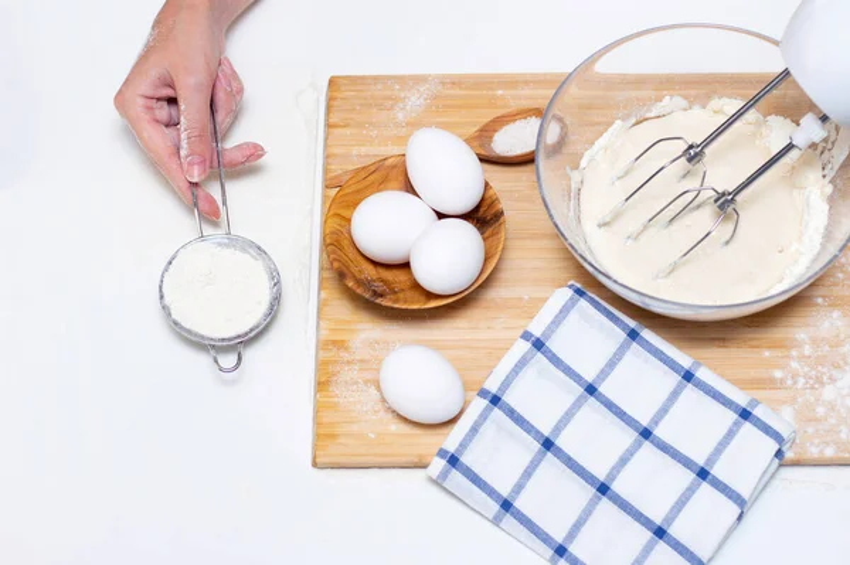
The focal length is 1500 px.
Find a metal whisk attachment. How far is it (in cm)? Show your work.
Location: (731, 197)
Opposite edges: (631, 240), (828, 119)
Apparent size = √((828 − 631)² + (240 − 119)²) = 231 px
Physical size ≈ 14.2 cm
Distance from the camera = focal length × physical size / apparent size = 1500 × 14.2 / 231 = 92.2 cm
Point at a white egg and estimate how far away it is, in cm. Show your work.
Location: (390, 225)
Opposite edges: (354, 244), (427, 204)
Apparent size = √((427 − 354)² + (244 − 204)²) = 83 px
Physical size ≈ 5.2 cm
Distance from the camera = focal length × physical size / apparent size = 1500 × 5.2 / 83 = 94.0 cm
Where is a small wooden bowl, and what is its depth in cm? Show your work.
Location: (398, 275)
Opposite edges: (323, 232), (500, 249)
Apparent size = √((500 − 323)² + (249 − 232)²) = 178 px
Physical size ≈ 11.5 cm
Distance from the camera = focal length × physical size / apparent size = 1500 × 11.5 / 178 = 96.9 cm
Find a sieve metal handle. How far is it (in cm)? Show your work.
Location: (220, 181)
Opposite edges: (201, 237), (211, 101)
Apparent size = √((211 − 201)² + (237 − 101)²) = 136 px
Physical size ≈ 9.2 cm
Distance from the camera = focal length × physical size / apparent size = 1500 × 9.2 / 136 = 101.5 cm
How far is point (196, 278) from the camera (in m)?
0.979
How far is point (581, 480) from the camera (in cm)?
93.6
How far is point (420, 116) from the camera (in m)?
1.039
